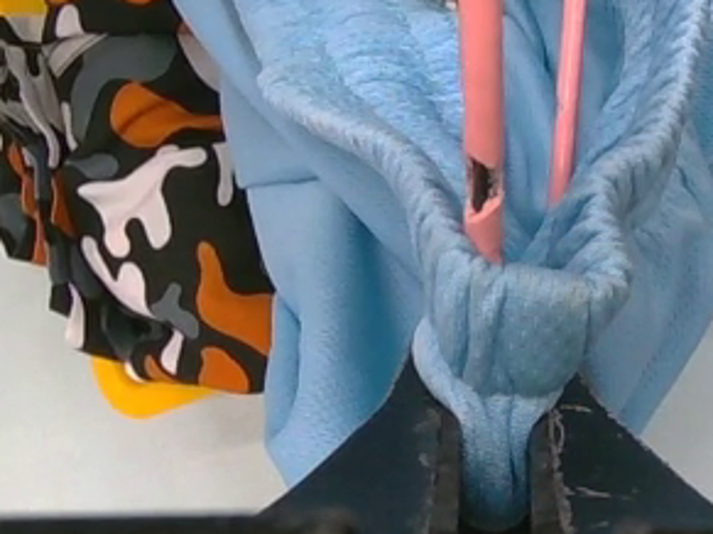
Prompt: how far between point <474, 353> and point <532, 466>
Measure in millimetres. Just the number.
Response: 15

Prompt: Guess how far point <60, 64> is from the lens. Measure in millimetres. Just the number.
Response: 357

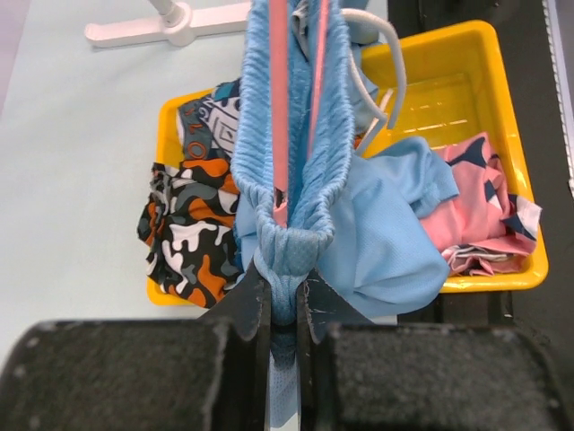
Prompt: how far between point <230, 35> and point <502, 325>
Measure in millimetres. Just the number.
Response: 498

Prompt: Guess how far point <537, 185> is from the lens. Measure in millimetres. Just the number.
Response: 332

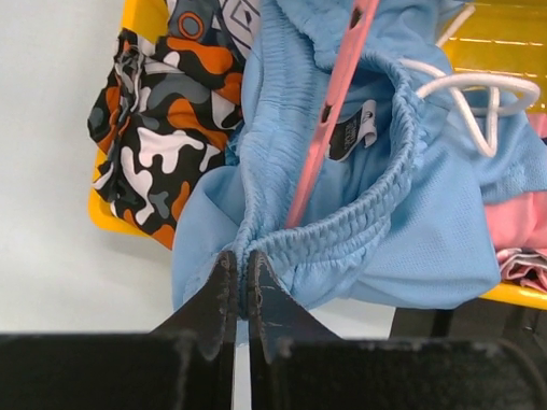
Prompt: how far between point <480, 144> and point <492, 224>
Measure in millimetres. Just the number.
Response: 62

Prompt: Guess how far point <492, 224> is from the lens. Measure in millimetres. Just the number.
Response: 276

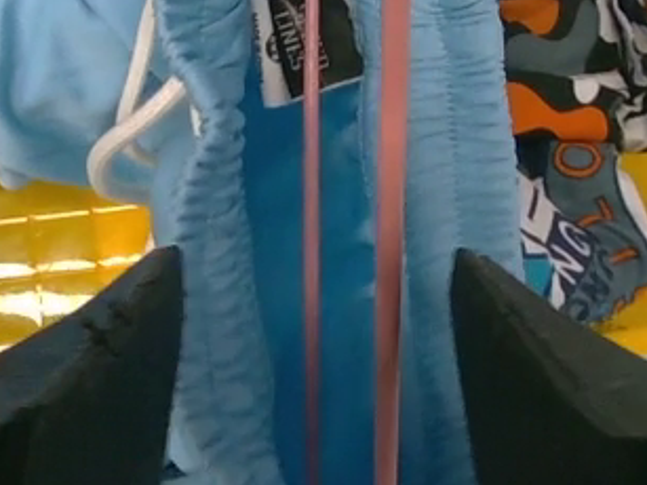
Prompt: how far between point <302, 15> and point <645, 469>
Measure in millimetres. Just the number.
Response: 169

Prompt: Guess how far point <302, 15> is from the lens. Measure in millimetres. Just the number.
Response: 212

